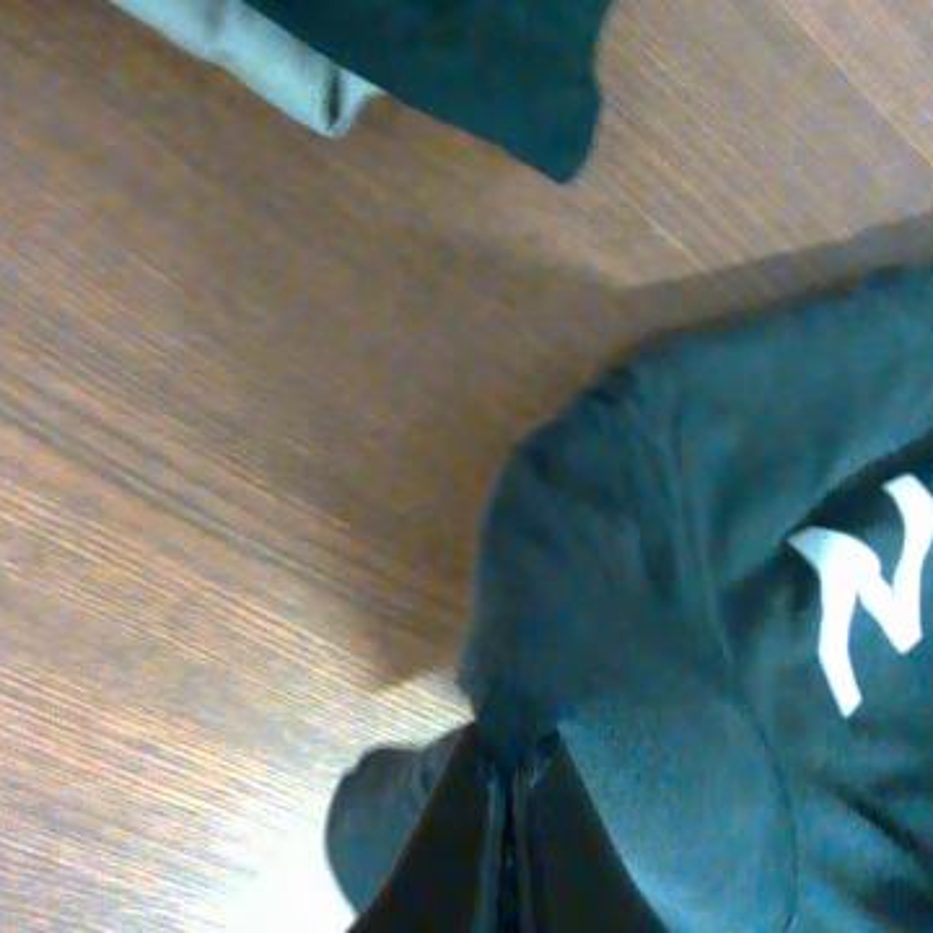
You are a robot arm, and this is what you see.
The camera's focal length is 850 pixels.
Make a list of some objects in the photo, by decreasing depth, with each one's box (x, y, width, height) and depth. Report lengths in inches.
- dark green folded cloth: [249, 0, 360, 181]; 9.7 in
- light blue cloth: [114, 0, 270, 137]; 9.1 in

